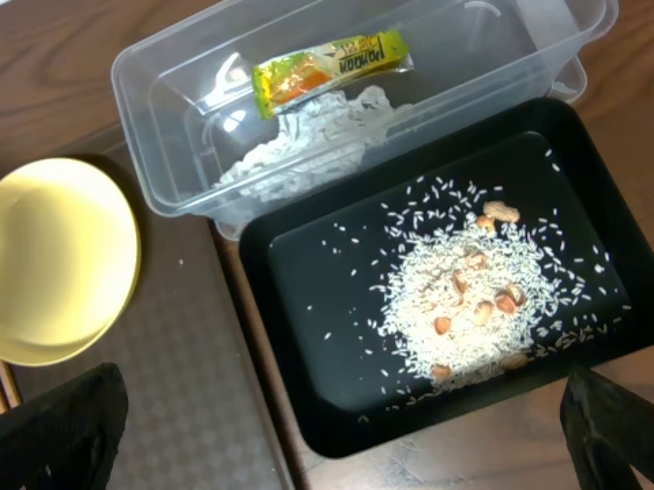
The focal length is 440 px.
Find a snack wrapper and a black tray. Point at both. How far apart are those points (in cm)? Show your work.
Snack wrapper: pixel (297, 75), depth ~ 36.6 cm
Black tray: pixel (507, 150), depth ~ 35.9 cm
Difference in the image plane ~ 18.3 cm
Depth difference = 36.6 - 35.9 = 0.7 cm
Straight-line distance = sqrt(difference in the image plane**2 + depth difference**2) = sqrt(18.3**2 + 0.7**2) = 18.3 cm
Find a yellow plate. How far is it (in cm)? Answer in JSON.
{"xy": [47, 266], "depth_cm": 41.1}
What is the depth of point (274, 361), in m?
0.366
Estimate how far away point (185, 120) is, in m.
0.367
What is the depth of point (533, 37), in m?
0.355
